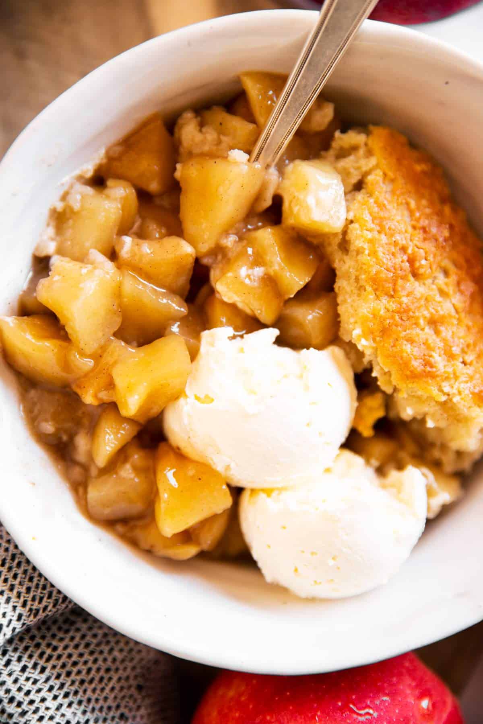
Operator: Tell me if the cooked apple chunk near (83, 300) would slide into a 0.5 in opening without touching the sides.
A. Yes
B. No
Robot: B
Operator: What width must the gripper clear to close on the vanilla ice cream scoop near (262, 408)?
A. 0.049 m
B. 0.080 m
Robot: A
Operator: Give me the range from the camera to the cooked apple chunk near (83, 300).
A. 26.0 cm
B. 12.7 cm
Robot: A
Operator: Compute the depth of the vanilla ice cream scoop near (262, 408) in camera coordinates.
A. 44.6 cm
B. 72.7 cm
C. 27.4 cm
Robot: C
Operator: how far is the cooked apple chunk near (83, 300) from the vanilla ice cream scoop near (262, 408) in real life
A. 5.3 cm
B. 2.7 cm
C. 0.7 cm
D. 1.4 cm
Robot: A
